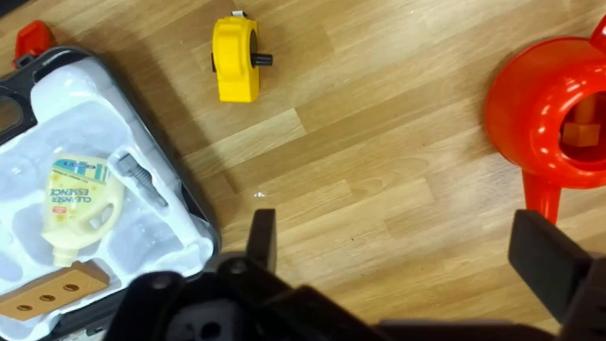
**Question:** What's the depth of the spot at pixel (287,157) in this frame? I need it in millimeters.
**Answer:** 409

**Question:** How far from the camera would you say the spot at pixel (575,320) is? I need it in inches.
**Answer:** 3.4

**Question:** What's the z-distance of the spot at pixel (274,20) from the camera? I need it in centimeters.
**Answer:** 36.3

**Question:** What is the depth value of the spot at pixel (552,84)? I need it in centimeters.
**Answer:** 29.6

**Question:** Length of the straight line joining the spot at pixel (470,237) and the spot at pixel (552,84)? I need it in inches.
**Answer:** 7.1

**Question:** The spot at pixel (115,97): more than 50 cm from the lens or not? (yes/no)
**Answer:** No.

